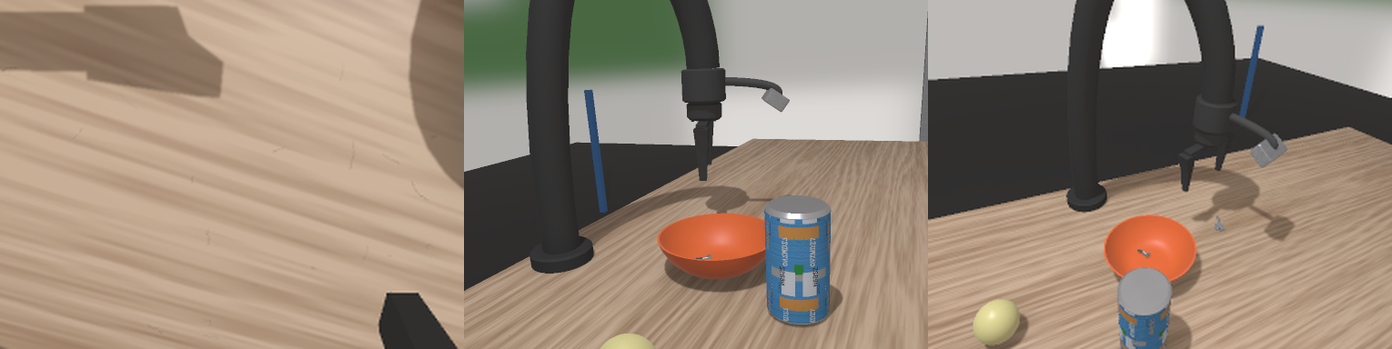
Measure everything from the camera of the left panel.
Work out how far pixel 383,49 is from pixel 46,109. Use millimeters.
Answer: 107 mm
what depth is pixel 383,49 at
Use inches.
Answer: 9 in
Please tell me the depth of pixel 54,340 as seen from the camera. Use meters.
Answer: 0.28 m
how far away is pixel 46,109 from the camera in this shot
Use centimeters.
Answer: 22 cm
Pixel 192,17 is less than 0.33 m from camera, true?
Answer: Yes
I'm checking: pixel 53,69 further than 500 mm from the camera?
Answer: No
